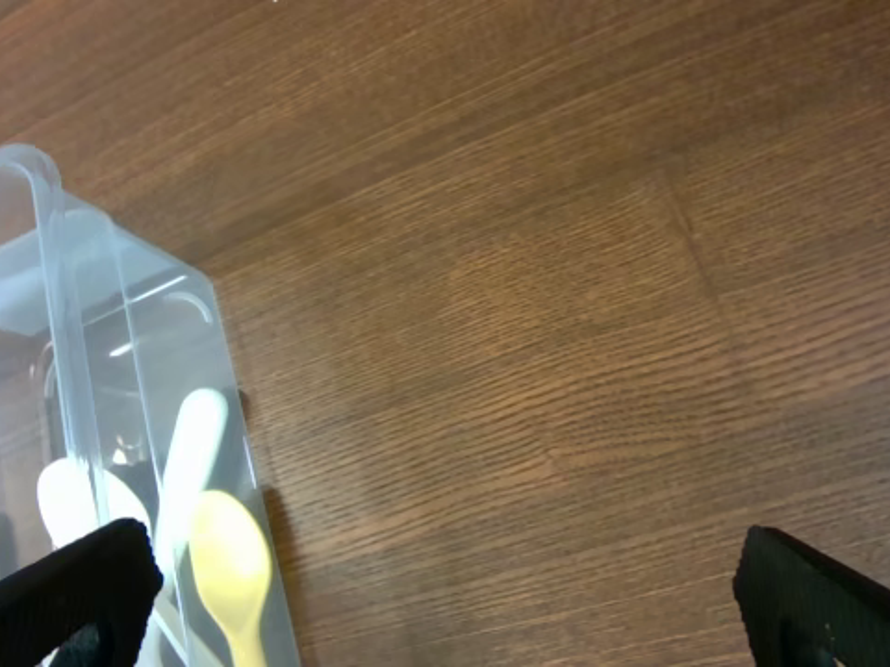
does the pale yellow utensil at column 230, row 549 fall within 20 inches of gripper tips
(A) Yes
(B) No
(A)
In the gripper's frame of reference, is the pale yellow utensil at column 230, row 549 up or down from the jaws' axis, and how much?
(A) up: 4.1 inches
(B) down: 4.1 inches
(B)
